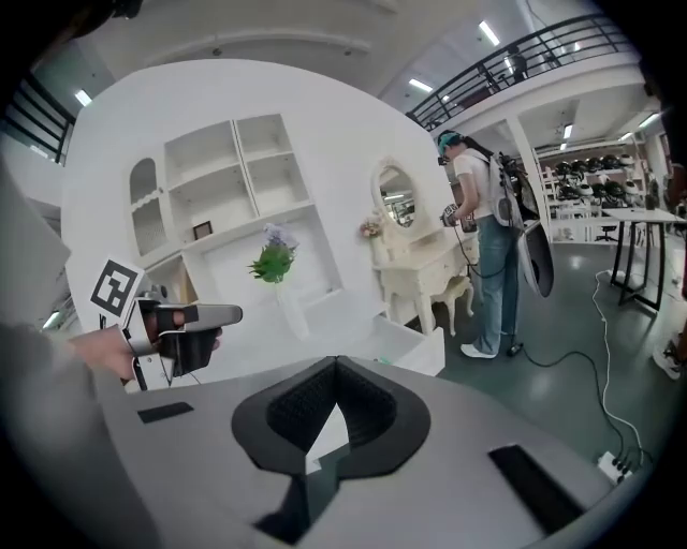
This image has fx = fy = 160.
[request] Please report the distance between the lens and the spot at (370, 130). A rough figure will do. Answer in a sentence.
[reply] Measured from the camera, the spot at (370, 130) is 119 centimeters away.
[request] What's the distance to the spot at (437, 342) from the camera position? A rough figure will do. Answer in a sentence.
[reply] The distance from the camera to the spot at (437, 342) is 38 centimeters.
[request] So is the spot at (309, 288) further from the camera than 210 centimeters, would you say? Write 1 for yes and 0 for no.
[reply] 0
[request] How far from the camera would you say the spot at (209, 342) is? A rough figure will do. Answer in a sentence.
[reply] The picture puts the spot at (209, 342) at a depth of 17 centimeters.
